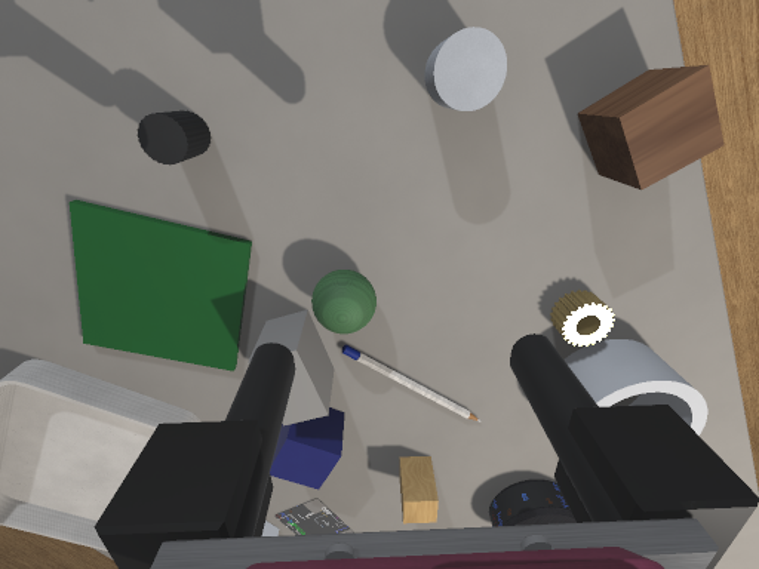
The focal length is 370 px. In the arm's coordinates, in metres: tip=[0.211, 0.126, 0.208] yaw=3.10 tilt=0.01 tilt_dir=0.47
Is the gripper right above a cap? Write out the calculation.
Cap: at (174, 137)
Spot straight below the gripper: (386, 232)
Offset right in the image ≈ -0.110 m
Offset up in the image ≈ 0.064 m
Image right, in the arm's axes = (cos(yaw), sin(yaw)) = (cos(3.10), sin(3.10)) = (-0.999, 0.042)
Image up, in the arm's axes = (-sin(yaw), cos(yaw)) = (-0.042, -0.999)
Move = offset right × image right + offset up × image up = -0.110 × (-0.999, 0.042) + 0.064 × (-0.042, -0.999) = (0.107, -0.069) m
New position = tip + move = (0.211, 0.126) + (0.107, -0.069) = (0.318, 0.057) m
Distance to move = √(0.107² + (-0.069)²) = 0.127 m
Lined up (within 0.02 m)? 0.127 ≥ 0.02, so no
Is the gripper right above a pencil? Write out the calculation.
Pencil: at (406, 381)
Spot straight below the gripper: (386, 232)
Offset right in the image ≈ 0.014 m
Offset up in the image ≈ -0.125 m
Image right, in the arm's axes = (cos(yaw), sin(yaw)) = (cos(3.10), sin(3.10)) = (-0.999, 0.042)
Image up, in the arm's axes = (-sin(yaw), cos(yaw)) = (-0.042, -0.999)
Move = offset right × image right + offset up × image up = 0.014 × (-0.999, 0.042) + (-0.125) × (-0.042, -0.999) = (-0.009, 0.125) m
New position = tip + move = (0.211, 0.126) + (-0.009, 0.125) = (0.202, 0.251) m
Distance to move = √((-0.009)² + 0.125²) = 0.125 m
Lined up (within 0.02 m)? 0.125 ≥ 0.02, so no
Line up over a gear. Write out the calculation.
Gear: at (577, 308)
Spot straight below the gripper: (386, 232)
Offset right in the image ≈ 0.130 m
Offset up in the image ≈ -0.053 m
Image right, in the arm's axes = (cos(yaw), sin(yaw)) = (cos(3.10), sin(3.10)) = (-0.999, 0.042)
Image up, in the arm's axes = (-sin(yaw), cos(yaw)) = (-0.042, -0.999)
Move = offset right × image right + offset up × image up = 0.130 × (-0.999, 0.042) + (-0.053) × (-0.042, -0.999) = (-0.128, 0.058) m
New position = tip + move = (0.211, 0.126) + (-0.128, 0.058) = (0.083, 0.184) m
Distance to move = √((-0.128)² + 0.058²) = 0.141 m
Lined up to begin with (within 0.02 m)? 0.141 ≥ 0.02, so no
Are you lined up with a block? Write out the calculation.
Block: at (307, 365)
Spot straight below the gripper: (386, 232)
Offset right in the image ≈ -0.055 m
Offset up in the image ≈ -0.074 m
Image right, in the arm's axes = (cos(yaw), sin(yaw)) = (cos(3.10), sin(3.10)) = (-0.999, 0.042)
Image up, in the arm's axes = (-sin(yaw), cos(yaw)) = (-0.042, -0.999)
Move = offset right × image right + offset up × image up = -0.055 × (-0.999, 0.042) + (-0.074) × (-0.042, -0.999) = (0.058, 0.072) m
New position = tip + move = (0.211, 0.126) + (0.058, 0.072) = (0.269, 0.198) m
Distance to move = √(0.058² + 0.072²) = 0.092 m
Lined up (within 0.02 m)? 0.092 ≥ 0.02, so no
